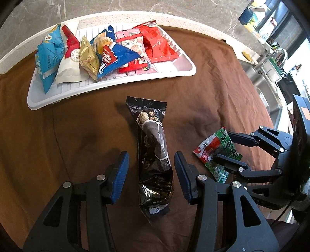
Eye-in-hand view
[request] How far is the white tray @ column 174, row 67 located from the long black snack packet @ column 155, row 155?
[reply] 17.4 centimeters.
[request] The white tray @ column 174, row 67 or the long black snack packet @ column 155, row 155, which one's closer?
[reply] The long black snack packet.
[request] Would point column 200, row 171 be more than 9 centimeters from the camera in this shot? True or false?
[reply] True.
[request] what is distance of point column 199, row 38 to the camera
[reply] 30.6 centimeters.
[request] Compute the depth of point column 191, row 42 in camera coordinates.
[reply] 28.0 centimeters.
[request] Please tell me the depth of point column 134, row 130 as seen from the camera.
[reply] 14.8 centimeters.
